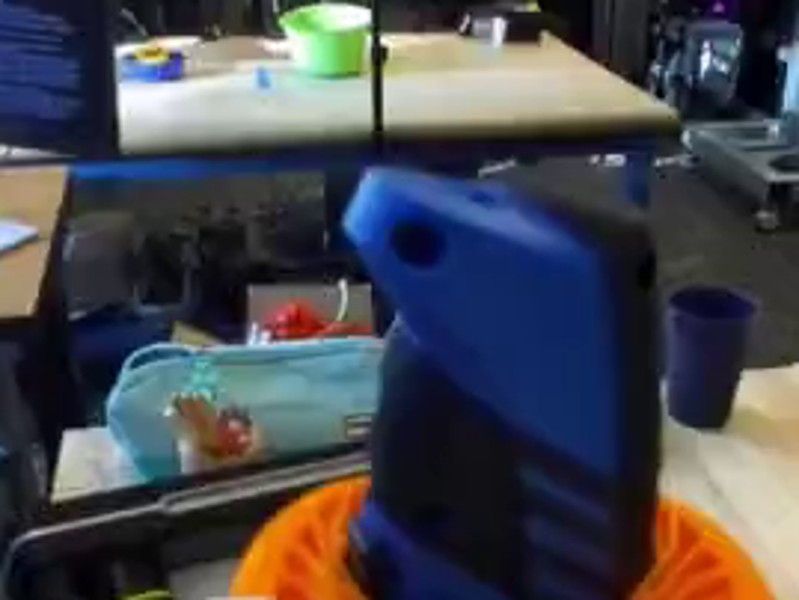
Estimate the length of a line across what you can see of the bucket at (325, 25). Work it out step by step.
True size ≈ 18.2 cm
Edge pixels: (289, 40), (366, 40)
Apparent size = 366 − 289 = 77 px
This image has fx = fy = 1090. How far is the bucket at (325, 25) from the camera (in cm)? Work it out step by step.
Depth = focal length × true size / apparent size = 1090 × 18.2 / 77 = 257.6 cm
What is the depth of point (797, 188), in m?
4.204
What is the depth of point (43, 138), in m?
1.381
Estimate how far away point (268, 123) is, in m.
2.254
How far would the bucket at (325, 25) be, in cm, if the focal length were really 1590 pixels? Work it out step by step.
Depth = focal length × true size / apparent size = 1590 × 18.2 / 77 = 375.8 cm
